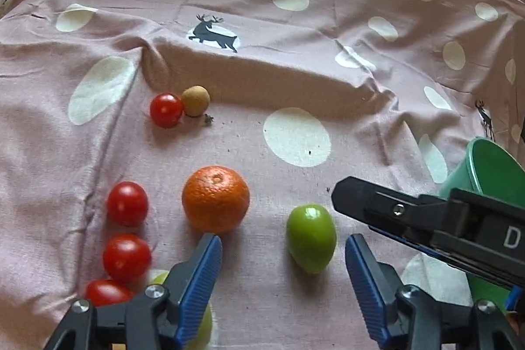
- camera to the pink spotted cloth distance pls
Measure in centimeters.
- It's about 31.9 cm away.
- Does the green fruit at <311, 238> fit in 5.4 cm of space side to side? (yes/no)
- yes
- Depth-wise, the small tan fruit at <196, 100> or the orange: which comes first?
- The closer one is the orange.
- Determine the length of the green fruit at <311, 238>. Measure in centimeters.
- I'd guess 4.6 cm.
